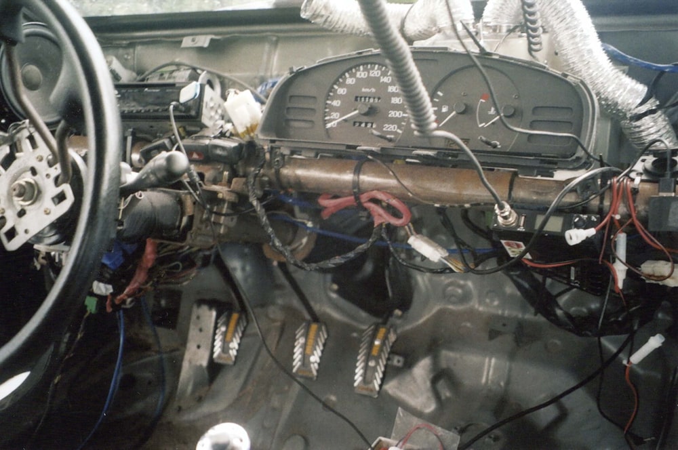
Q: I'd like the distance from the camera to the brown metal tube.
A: 80.7 centimetres
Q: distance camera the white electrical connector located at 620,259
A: 75.7 centimetres
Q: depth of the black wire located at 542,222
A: 73.5 centimetres
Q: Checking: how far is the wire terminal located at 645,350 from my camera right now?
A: 86.1 centimetres
